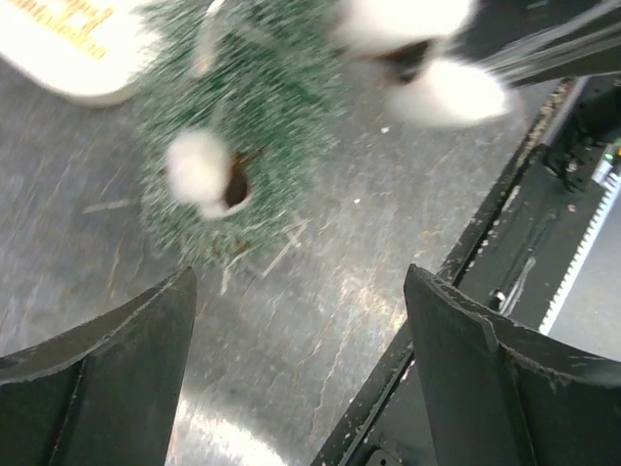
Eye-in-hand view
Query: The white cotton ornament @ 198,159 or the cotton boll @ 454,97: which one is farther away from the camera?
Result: white cotton ornament
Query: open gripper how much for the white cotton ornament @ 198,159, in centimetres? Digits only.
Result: 2.9
